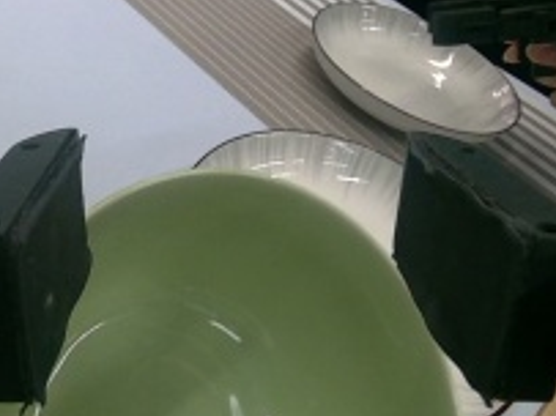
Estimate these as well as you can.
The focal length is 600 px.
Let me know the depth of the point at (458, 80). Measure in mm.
538 mm
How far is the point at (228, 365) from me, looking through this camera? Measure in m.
0.190 m
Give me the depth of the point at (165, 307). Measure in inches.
7.1 in
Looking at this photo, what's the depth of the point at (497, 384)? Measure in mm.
85 mm
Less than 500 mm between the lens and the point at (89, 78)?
Yep
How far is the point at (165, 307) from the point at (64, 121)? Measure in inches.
8.3 in
